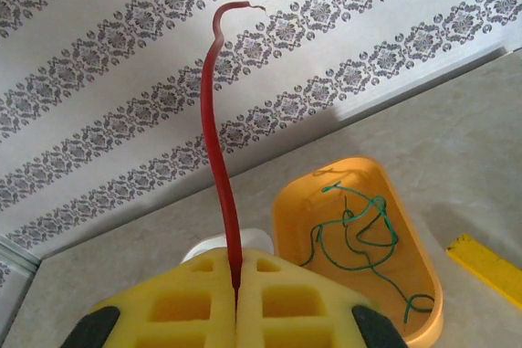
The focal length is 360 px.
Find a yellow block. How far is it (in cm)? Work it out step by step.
Location: (495, 270)
Edge pixels: (482, 281), (500, 257)
Apparent size = √((500 − 482)² + (281 − 257)²) = 30 px
Physical size ≈ 3.0 cm
Distance = focal length × physical size / apparent size = 360 × 3.0 / 30 = 36.0 cm
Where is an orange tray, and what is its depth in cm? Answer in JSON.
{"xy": [301, 206], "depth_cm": 54.0}
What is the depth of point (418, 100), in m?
0.588
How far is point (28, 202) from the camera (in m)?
0.827
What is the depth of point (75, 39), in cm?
58.3
